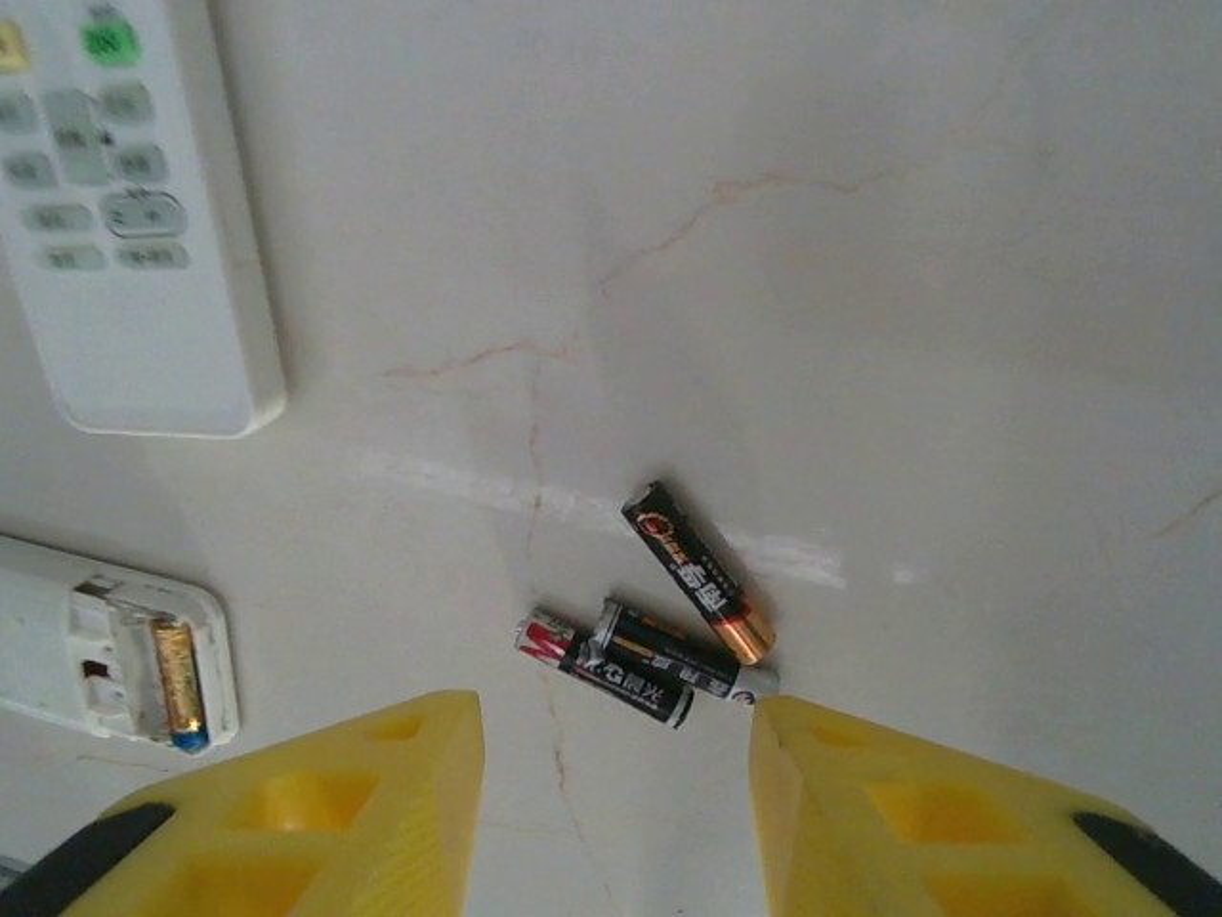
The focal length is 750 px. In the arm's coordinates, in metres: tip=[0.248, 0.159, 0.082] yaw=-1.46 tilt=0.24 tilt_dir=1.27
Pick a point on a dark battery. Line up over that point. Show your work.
Dark battery: at (655, 516)
Where the gripper would land: (687, 510)
Error right in the picture ≈ -0.006 m
Error up in the picture ≈ 0.000 m
Picture right, in the arm's axes = (cos(yaw), sin(yaw)) = (cos(-1.46), sin(-1.46)) = (0.111, -0.994)
Picture up, in the arm's axes = (-sin(yaw), cos(yaw)) = (0.994, 0.111)
Move = error right × picture right + error up × picture up = -0.006 × (0.111, -0.994) + 0.000 × (0.994, 0.111) = (-0.001, 0.006) m
Target = tip + move = (0.248, 0.159) + (-0.001, 0.006) = (0.247, 0.165) m
Length of the move = √((-0.001)² + 0.006²) = 0.006 m
Lined up before the move (within 0.02 m)? 0.006 < 0.02, so yes
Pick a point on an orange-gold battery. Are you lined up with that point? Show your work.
Orange-gold battery: at (172, 639)
Where the gripper would land: (687, 510)
Error right in the picture ≈ -0.132 m
Error up in the picture ≈ -0.049 m
Picture right, in the arm's axes = (cos(yaw), sin(yaw)) = (cos(-1.46), sin(-1.46)) = (0.111, -0.994)
Picture up, in the arm's axes = (-sin(yaw), cos(yaw)) = (0.994, 0.111)
Move = error right × picture right + error up × picture up = -0.132 × (0.111, -0.994) + (-0.049) × (0.994, 0.111) = (-0.063, 0.126) m
Target = tip + move = (0.248, 0.159) + (-0.063, 0.126) = (0.185, 0.285) m
Length of the move = √((-0.063)² + 0.126²) = 0.141 m
Lined up (within 0.02 m)? 0.141 ≥ 0.02, so no
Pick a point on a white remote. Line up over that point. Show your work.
White remote: at (125, 220)
Where the gripper would land: (687, 510)
Error right in the picture ≈ -0.114 m
Error up in the picture ≈ 0.056 m
Picture right, in the arm's axes = (cos(yaw), sin(yaw)) = (cos(-1.46), sin(-1.46)) = (0.111, -0.994)
Picture up, in the arm's axes = (-sin(yaw), cos(yaw)) = (0.994, 0.111)
Move = error right × picture right + error up × picture up = -0.114 × (0.111, -0.994) + 0.056 × (0.994, 0.111) = (0.043, 0.120) m
Target = tip + move = (0.248, 0.159) + (0.043, 0.120) = (0.291, 0.279) m
Length of the move = √(0.043² + 0.120²) = 0.127 m
Lined up before the move (within 0.02 m)? 0.127 ≥ 0.02, so no
